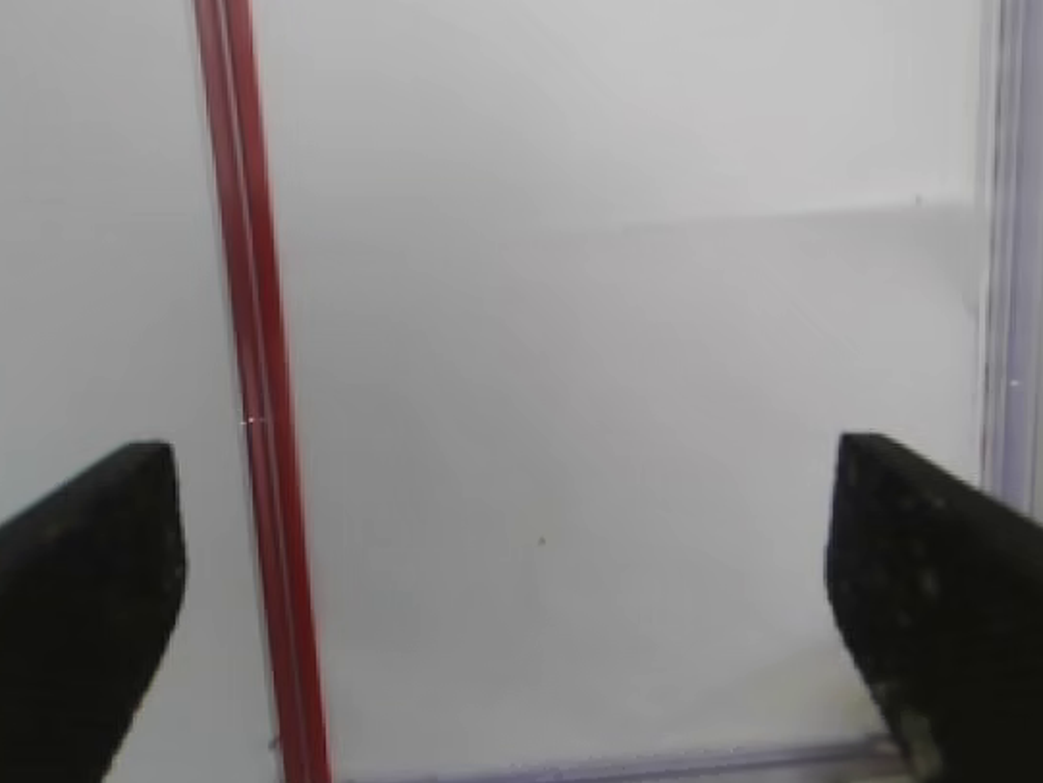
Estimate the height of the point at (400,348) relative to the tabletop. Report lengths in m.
0.000 m
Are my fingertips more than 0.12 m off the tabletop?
nope
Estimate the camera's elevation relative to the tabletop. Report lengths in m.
0.200 m
